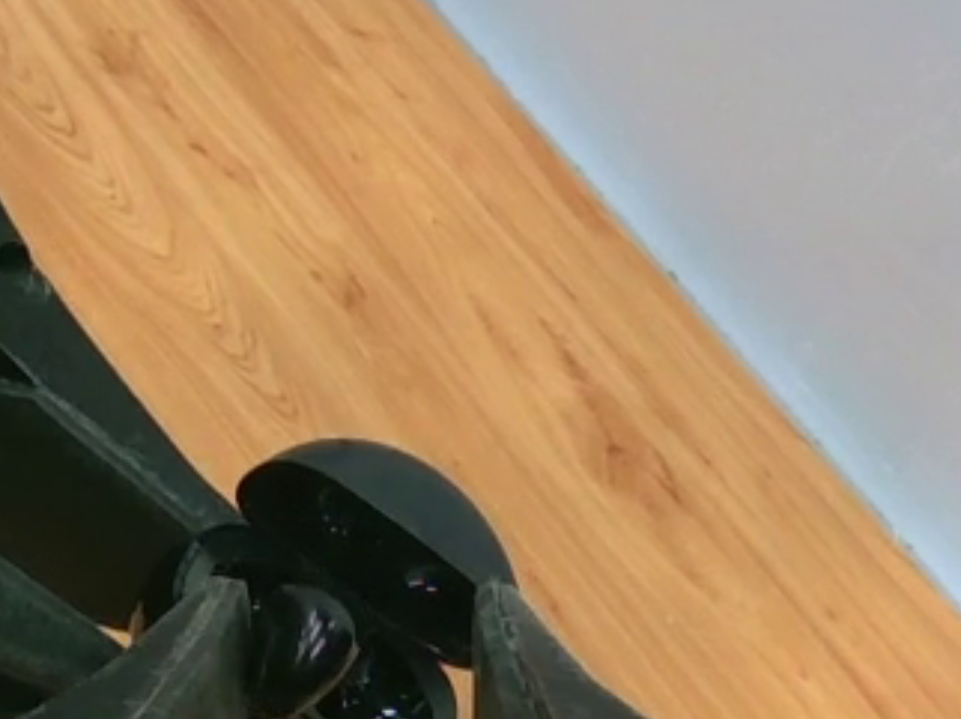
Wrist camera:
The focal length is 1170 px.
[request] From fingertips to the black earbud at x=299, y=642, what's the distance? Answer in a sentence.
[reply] The black earbud at x=299, y=642 is 0.009 metres away.
